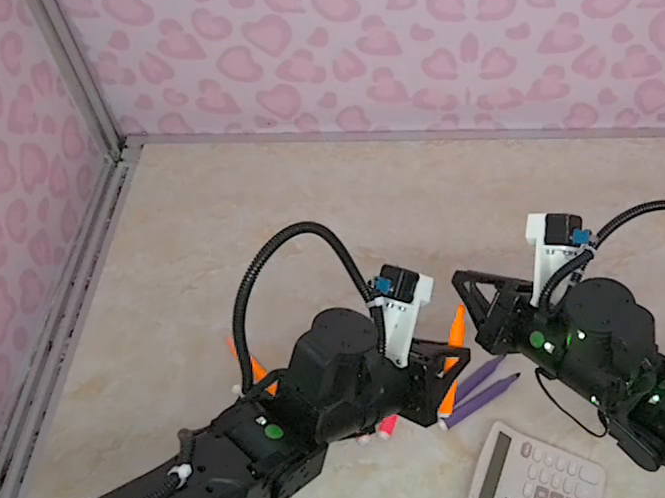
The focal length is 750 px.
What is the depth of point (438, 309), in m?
0.724
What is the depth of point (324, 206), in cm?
114.2
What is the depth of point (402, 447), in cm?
90.7
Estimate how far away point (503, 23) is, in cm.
110.7
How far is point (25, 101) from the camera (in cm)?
103.0
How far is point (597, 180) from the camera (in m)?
1.178
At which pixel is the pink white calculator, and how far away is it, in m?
(541, 496), 0.843 m
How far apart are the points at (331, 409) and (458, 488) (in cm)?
31.6
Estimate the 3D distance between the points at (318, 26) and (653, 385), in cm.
72.6
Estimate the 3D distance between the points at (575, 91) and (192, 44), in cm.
60.1
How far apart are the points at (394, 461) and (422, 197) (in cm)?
41.5
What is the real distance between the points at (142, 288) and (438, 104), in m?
0.533
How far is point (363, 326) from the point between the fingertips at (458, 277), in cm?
17.6
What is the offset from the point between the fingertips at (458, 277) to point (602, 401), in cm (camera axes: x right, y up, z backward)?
12.2, -9.6, 13.2
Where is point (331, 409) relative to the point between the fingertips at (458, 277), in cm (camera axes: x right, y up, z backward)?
-11.2, -9.2, 17.2
